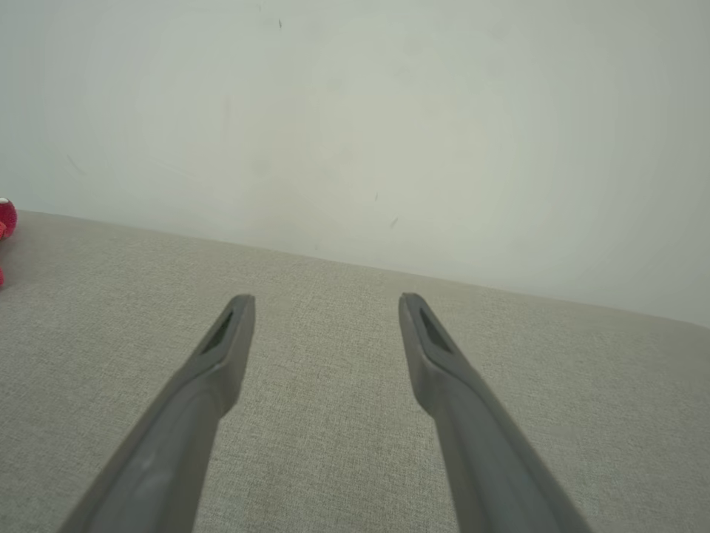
nearer to lens (the surface at (261, 403) / the surface at (310, 240)) ... surface at (261, 403)
nearer to lens (the surface at (188, 457) / the surface at (480, 155)) ... surface at (188, 457)
nearer to lens (the surface at (326, 150) / the surface at (497, 61)) ... surface at (497, 61)
real distance the surface at (310, 240) to the surface at (497, 61) (cm) ... 34.2
the surface at (90, 58) z-depth (cm) ... 49.0
